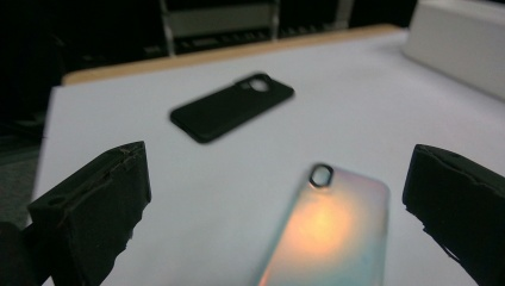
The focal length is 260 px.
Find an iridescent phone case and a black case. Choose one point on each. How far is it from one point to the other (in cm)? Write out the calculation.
Iridescent phone case: at (330, 248), depth ≈ 19.5 cm
Black case: at (211, 116), depth ≈ 30.8 cm
Difference across the image ≈ 15.6 cm
Depth difference = 30.8 - 19.5 = 11.3 cm
Total distance = √(difference across the image² + depth difference²) = √(15.6² + 11.3²) = 19.3 cm
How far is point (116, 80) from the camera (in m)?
0.391
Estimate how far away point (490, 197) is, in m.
0.062
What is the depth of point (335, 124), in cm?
31.8
